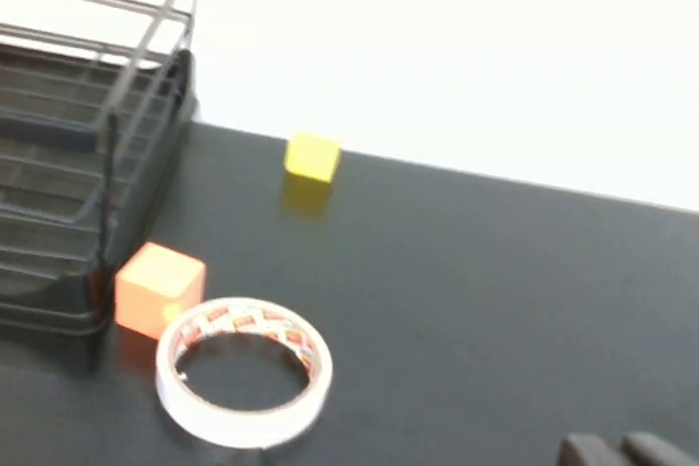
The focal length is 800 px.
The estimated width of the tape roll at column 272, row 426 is 9.4 centimetres.
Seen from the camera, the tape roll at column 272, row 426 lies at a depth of 41.5 centimetres.
